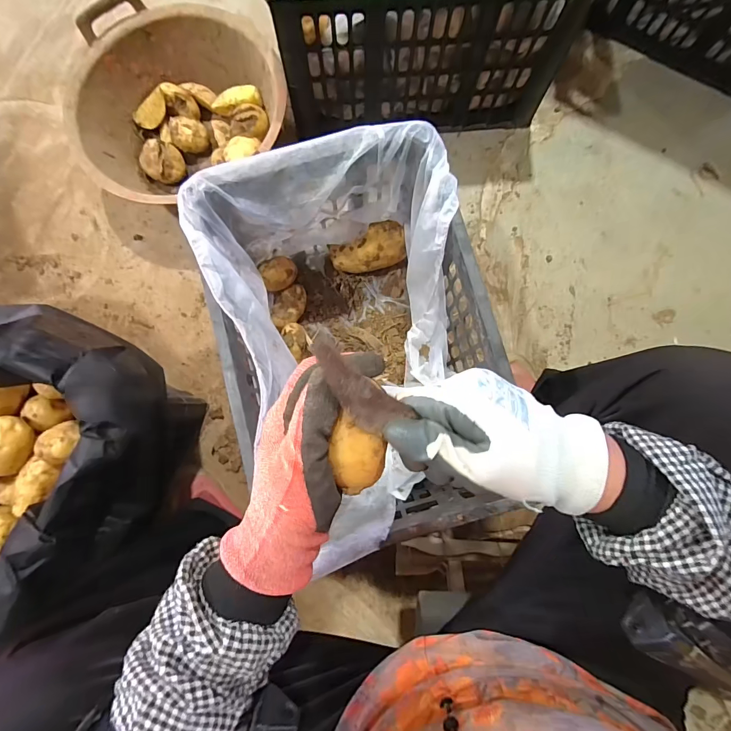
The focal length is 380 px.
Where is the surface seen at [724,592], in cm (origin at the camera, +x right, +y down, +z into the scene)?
(20.5, 13.0, 21.5)

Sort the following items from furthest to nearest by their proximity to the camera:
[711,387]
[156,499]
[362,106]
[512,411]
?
[362,106] → [156,499] → [711,387] → [512,411]

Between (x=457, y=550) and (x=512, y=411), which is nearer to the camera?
(x=512, y=411)

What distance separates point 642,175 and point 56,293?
1.209 m

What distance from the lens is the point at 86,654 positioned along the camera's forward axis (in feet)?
0.909

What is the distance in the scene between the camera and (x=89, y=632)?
0.934ft

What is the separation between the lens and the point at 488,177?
2.545ft

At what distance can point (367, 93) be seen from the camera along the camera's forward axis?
699 mm

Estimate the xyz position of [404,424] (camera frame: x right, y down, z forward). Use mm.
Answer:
(23, 36, 225)

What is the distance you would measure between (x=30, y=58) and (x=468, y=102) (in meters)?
0.957

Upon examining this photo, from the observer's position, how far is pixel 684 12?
0.708 m

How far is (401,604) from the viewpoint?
0.696m

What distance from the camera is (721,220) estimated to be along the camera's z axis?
745 mm

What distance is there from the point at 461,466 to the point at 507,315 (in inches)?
23.77

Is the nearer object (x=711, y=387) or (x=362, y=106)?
(x=711, y=387)

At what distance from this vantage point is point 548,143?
0.778m

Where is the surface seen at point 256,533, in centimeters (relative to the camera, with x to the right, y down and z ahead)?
(-6.5, 10.1, 22.5)

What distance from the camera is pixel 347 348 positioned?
2.417 feet

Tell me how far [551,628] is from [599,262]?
67.4 cm

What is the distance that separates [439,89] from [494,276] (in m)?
0.357

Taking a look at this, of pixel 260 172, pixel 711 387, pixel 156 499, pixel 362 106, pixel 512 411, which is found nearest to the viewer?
pixel 512 411

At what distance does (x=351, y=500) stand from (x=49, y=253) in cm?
78.9
